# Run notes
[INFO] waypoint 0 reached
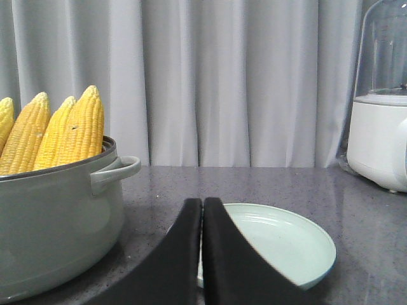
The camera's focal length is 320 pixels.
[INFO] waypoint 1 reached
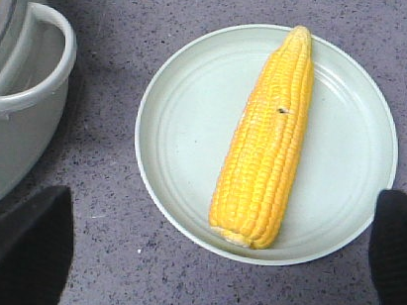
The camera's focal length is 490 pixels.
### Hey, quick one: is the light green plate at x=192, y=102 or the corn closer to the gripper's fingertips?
corn

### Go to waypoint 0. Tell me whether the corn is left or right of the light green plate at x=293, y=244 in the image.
left

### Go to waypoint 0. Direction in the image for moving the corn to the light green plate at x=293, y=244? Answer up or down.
down

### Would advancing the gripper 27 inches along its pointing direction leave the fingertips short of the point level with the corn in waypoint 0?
No.

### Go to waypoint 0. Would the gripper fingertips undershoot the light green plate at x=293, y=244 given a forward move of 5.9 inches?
Yes.

